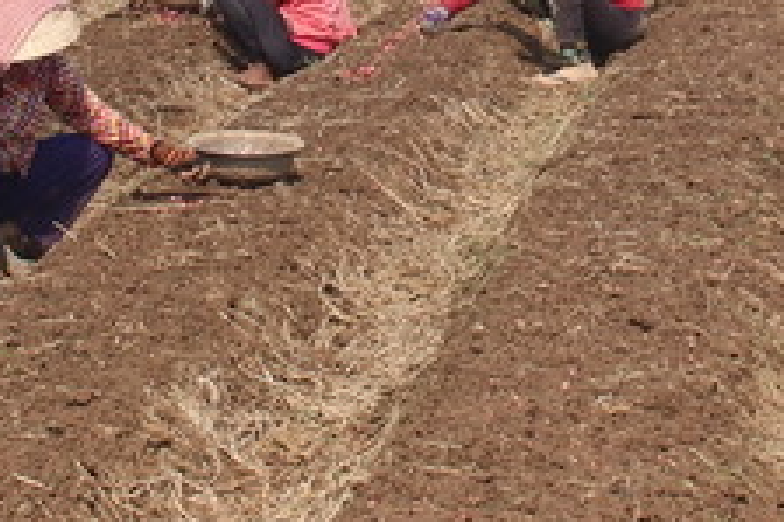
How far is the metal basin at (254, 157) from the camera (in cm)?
649.6
